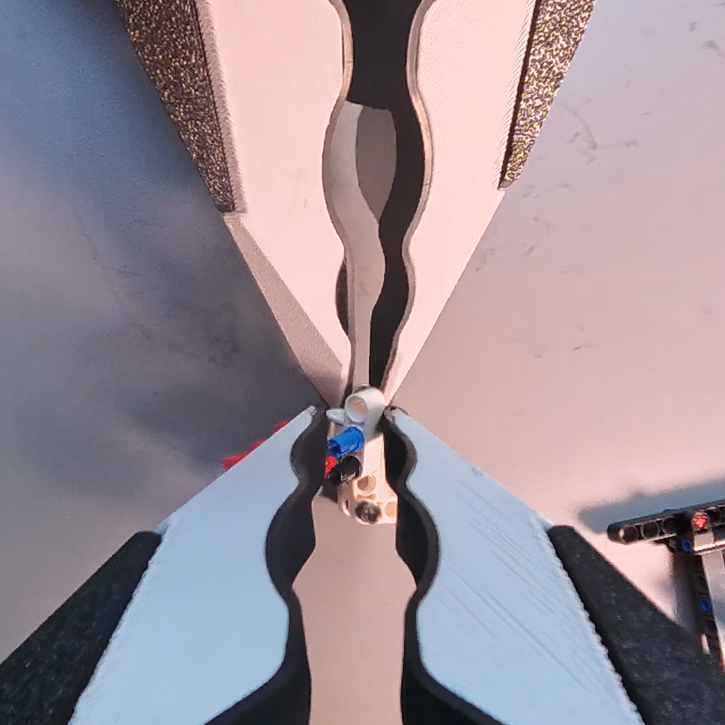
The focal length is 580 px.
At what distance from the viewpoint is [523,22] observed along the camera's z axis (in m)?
0.13

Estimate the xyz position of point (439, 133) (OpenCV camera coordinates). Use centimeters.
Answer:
(1.6, -4.5, 13.2)

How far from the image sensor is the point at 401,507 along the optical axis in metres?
0.11

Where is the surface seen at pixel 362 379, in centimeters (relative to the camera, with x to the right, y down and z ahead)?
(0.0, 0.8, 19.5)

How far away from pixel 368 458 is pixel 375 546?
0.05 metres

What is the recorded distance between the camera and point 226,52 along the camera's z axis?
113 millimetres

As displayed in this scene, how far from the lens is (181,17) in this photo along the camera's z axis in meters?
0.11

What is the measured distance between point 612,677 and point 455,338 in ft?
0.47

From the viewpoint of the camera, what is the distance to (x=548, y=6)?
0.13 m

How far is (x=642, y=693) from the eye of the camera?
0.206 ft

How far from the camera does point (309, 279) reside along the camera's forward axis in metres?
0.14

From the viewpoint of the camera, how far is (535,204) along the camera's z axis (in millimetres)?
212

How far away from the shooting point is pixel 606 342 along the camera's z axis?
21.0 centimetres

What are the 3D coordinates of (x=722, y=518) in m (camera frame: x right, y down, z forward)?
(0.126, 0.056, 0.195)
